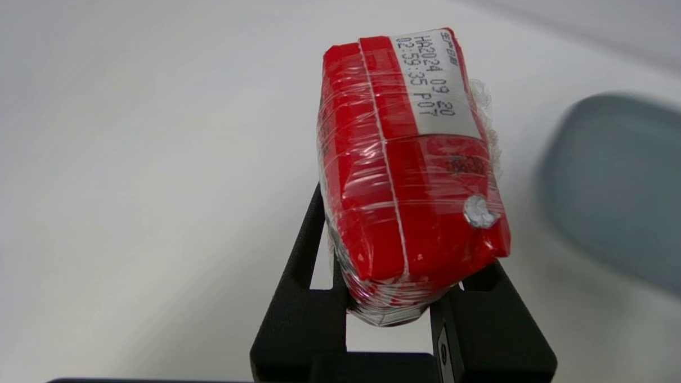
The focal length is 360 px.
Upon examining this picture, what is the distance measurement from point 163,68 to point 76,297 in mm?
230

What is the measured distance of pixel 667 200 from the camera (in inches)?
9.20

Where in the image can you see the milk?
[409,156]

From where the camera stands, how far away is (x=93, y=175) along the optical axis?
0.289m

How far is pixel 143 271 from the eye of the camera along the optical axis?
238 millimetres

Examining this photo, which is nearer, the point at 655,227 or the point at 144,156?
the point at 655,227

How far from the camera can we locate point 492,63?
1.076 feet

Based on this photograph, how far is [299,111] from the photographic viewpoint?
0.313 m

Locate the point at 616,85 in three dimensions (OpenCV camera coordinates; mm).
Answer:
(232, -89, 298)

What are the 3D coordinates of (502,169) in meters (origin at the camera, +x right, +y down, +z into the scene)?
(0.117, -0.016, 0.260)

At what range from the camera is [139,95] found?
34.2cm

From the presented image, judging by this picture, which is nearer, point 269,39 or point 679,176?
point 679,176

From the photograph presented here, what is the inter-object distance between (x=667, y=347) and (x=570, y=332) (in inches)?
1.85

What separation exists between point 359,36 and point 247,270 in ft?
0.862

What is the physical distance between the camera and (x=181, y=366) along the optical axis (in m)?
0.203

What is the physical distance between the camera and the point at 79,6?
448mm

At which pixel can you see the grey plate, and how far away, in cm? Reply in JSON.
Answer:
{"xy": [622, 195], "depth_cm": 23.9}

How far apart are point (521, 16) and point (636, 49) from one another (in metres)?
0.104

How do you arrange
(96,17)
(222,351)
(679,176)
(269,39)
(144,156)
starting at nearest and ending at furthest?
(222,351) < (679,176) < (144,156) < (269,39) < (96,17)
